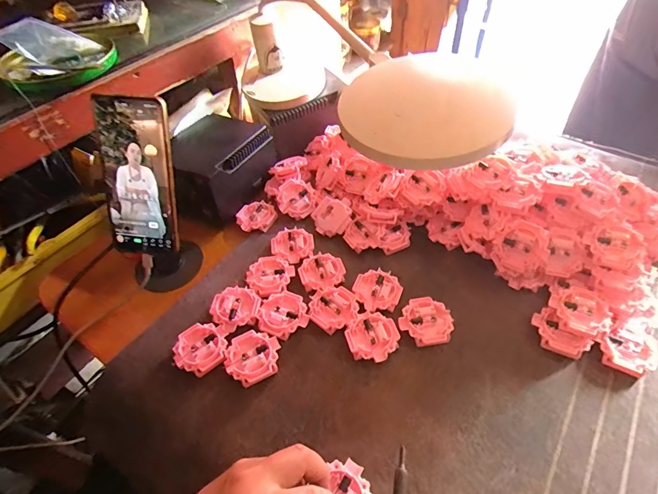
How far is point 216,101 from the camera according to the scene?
59.4 centimetres

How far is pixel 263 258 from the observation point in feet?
1.54

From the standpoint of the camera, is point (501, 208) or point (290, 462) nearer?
point (290, 462)

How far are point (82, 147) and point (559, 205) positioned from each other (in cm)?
57.7

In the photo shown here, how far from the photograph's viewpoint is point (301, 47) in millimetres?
613

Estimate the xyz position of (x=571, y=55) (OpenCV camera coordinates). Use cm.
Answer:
(78.9, -62.2, 126.0)

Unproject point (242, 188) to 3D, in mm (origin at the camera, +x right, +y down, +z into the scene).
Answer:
(-117, -79, 526)

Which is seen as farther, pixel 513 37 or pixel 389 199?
pixel 513 37

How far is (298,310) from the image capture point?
0.42 m

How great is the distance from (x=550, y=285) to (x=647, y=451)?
0.17 metres

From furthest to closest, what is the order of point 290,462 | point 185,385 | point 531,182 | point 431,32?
point 431,32 > point 531,182 > point 185,385 > point 290,462

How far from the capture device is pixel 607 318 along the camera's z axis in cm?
38.3

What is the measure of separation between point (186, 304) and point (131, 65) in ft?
1.00

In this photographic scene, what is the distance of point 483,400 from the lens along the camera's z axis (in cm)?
36.2

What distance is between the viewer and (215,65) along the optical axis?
0.59 meters

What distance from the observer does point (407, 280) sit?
443mm

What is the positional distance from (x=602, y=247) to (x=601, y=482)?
0.726 ft

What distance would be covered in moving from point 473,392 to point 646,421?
14.9 cm

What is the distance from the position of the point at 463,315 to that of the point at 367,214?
163 millimetres

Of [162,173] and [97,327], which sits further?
[97,327]

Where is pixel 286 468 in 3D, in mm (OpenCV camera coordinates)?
(-30, 160, 280)

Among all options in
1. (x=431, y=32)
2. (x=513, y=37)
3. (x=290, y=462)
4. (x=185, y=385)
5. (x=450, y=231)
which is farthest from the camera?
(x=513, y=37)

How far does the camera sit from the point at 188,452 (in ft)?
1.13
